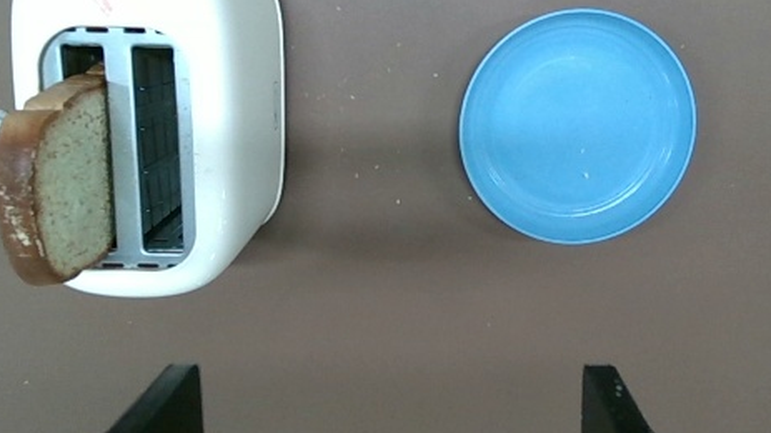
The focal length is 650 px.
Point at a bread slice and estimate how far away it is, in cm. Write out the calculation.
Position in the image: (54, 147)
Opposite edges: (48, 89), (58, 282)
Apparent span = sqrt((58 - 48)**2 + (282 - 89)**2) = 193 px
Actual span ~ 10.4 cm
Depth = focal length * actual span / apparent span = 650 * 10.4 / 193 = 35.0 cm
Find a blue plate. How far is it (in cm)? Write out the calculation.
Position in the image: (580, 105)
Opposite edges: (460, 125), (695, 125)
Apparent span = 695 - 460 = 235 px
Actual span ~ 19.8 cm
Depth = focal length * actual span / apparent span = 650 * 19.8 / 235 = 54.8 cm
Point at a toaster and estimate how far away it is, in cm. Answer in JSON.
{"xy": [180, 17], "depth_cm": 37.7}
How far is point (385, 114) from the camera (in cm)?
55.4
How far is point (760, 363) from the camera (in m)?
0.61
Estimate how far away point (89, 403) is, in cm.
59.7
